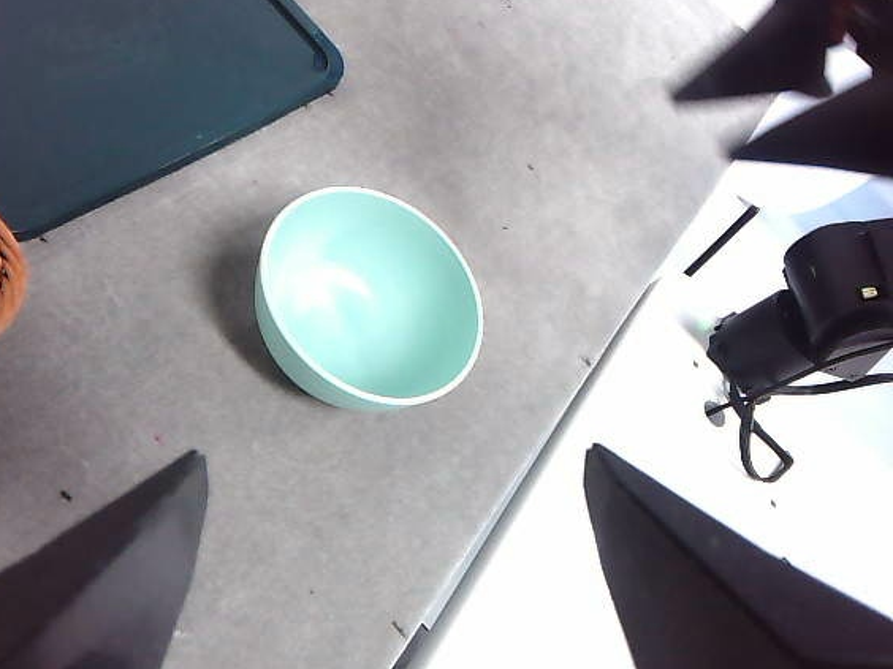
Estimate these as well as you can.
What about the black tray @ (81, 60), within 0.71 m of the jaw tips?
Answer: yes
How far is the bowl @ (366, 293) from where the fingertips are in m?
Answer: 0.293 m
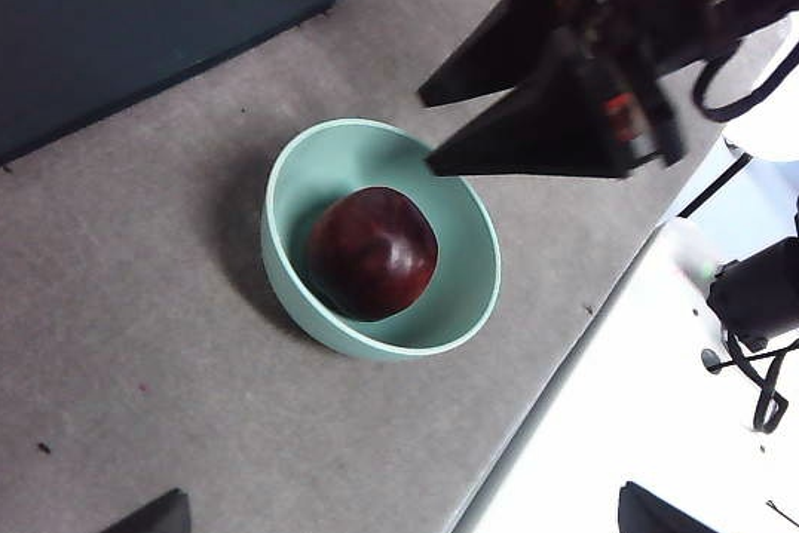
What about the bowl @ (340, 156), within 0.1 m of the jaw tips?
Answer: no
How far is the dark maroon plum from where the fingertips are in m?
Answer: 0.194 m
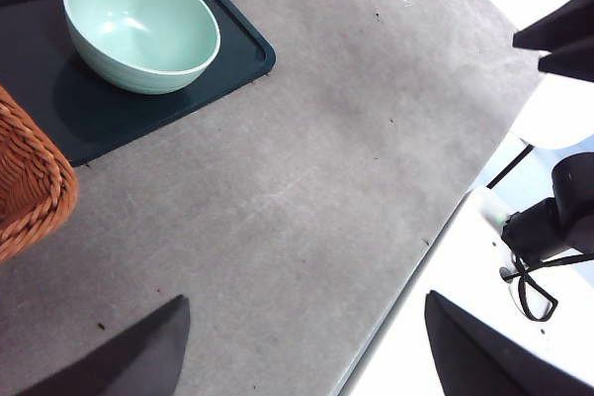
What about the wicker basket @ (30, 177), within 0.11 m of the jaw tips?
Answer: no
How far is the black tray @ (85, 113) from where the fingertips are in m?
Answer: 0.311 m
